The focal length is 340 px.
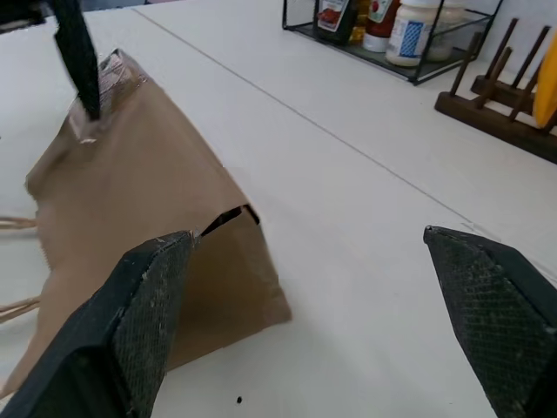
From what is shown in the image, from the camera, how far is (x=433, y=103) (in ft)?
1.504

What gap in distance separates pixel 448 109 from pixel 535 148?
0.107 m

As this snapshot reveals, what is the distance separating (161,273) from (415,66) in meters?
0.568

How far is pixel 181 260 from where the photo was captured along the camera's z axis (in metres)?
0.093

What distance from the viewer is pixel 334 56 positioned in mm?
557

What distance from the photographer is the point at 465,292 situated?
82mm

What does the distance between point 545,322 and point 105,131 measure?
241 mm

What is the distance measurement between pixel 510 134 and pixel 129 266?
1.475ft

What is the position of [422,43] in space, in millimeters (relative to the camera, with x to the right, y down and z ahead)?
(222, -248, 506)

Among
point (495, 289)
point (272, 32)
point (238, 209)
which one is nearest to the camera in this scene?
point (495, 289)

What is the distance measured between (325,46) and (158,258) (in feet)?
1.966

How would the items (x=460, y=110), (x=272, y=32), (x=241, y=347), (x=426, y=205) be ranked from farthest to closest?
1. (x=272, y=32)
2. (x=460, y=110)
3. (x=426, y=205)
4. (x=241, y=347)

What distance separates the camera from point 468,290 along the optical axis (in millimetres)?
81

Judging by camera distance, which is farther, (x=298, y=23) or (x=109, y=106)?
(x=298, y=23)

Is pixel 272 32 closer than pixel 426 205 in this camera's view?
No

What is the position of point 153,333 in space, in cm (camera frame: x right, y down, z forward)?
(-2.6, 2.7, 7.2)

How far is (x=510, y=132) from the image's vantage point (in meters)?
0.389

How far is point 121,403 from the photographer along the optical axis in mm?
62

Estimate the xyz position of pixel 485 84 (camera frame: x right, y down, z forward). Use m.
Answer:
(0.294, -0.174, 0.471)

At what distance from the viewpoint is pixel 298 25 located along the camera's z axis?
64.0cm

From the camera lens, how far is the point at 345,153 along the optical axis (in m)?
0.354

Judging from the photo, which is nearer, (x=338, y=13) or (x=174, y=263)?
(x=174, y=263)

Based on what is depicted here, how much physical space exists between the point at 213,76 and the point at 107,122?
0.272m
